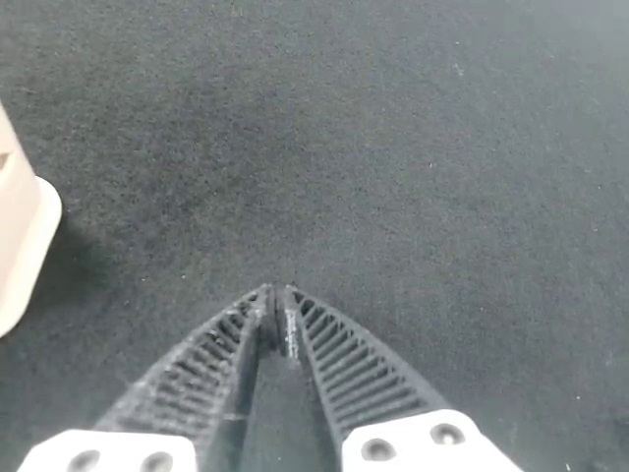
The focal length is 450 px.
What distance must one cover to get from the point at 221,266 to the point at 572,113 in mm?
231

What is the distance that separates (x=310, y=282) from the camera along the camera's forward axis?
0.181 metres

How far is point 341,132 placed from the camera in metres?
0.219

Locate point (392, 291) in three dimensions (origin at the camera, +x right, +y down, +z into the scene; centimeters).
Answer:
(3.5, 2.6, 18.9)

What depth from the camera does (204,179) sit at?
189 millimetres

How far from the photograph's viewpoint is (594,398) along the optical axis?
0.625 ft

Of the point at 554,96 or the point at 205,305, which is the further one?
the point at 554,96

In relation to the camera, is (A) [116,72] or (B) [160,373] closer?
(B) [160,373]

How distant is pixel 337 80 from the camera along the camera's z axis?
23.3cm

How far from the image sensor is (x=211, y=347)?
0.339 feet

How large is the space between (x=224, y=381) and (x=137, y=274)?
0.087m

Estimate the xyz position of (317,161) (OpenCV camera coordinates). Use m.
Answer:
(0.004, -0.031, 0.208)

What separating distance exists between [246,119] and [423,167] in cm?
8.9

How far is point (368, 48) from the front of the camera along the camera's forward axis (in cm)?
24.9

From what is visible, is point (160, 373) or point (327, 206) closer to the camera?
point (160, 373)

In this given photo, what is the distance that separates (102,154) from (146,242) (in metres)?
0.043

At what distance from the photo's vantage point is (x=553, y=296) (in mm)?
208
